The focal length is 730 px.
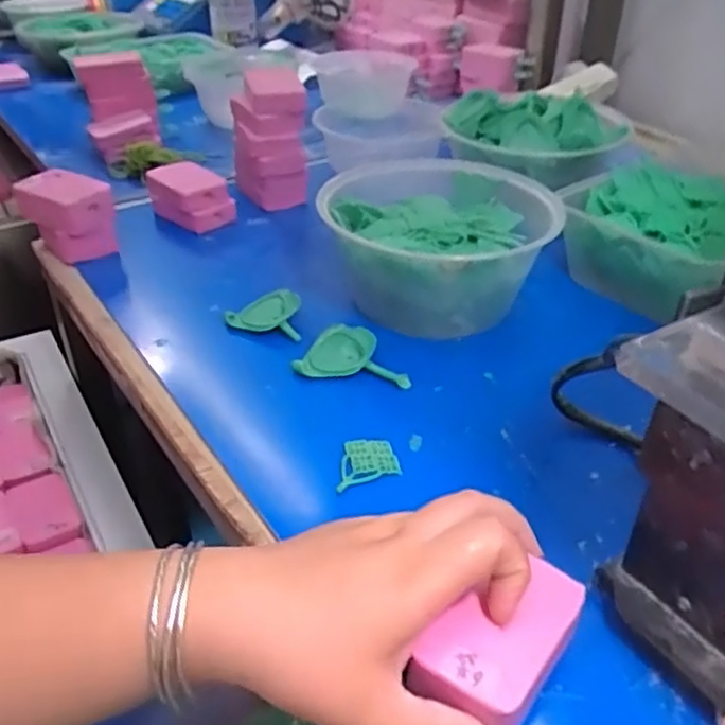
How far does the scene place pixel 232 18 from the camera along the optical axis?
1.018 meters

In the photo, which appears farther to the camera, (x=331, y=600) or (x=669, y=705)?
(x=669, y=705)

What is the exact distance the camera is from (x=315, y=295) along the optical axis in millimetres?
551

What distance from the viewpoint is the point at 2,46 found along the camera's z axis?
1200 mm

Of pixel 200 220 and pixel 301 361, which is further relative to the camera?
pixel 200 220

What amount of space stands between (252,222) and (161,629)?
447 mm

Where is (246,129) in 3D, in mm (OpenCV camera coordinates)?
(-102, -204, 639)

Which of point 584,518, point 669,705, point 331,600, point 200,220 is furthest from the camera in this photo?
point 200,220

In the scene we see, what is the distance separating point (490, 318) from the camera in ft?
1.649

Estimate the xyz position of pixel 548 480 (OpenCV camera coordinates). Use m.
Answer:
(0.101, 0.064, 0.400)

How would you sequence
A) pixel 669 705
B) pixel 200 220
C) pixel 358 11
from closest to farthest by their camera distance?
pixel 669 705
pixel 200 220
pixel 358 11

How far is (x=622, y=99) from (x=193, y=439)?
0.769m

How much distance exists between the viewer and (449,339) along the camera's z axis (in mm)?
511

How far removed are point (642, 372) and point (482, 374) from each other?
25.1 centimetres

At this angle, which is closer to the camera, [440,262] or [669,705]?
[669,705]

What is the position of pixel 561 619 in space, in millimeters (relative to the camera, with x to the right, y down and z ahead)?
(79, 102, 292)

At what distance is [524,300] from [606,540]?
22.5 cm

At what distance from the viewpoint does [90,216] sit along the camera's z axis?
56.4cm

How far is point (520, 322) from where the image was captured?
0.526m

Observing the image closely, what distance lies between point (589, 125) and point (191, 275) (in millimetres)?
362

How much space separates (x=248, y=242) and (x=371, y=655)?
435 millimetres

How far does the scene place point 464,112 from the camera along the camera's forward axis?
651 mm

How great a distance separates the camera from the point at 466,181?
573mm
